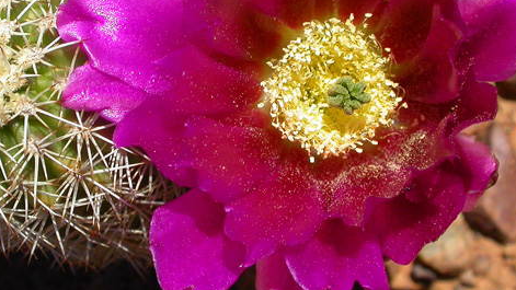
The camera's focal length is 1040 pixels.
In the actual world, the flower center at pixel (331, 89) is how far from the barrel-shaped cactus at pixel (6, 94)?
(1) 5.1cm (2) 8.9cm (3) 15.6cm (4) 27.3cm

1

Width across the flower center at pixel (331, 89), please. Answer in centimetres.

2.2cm

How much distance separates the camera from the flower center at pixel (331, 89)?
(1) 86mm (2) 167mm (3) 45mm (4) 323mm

2

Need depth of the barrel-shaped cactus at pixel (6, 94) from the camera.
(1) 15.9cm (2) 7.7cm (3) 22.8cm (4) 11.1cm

1

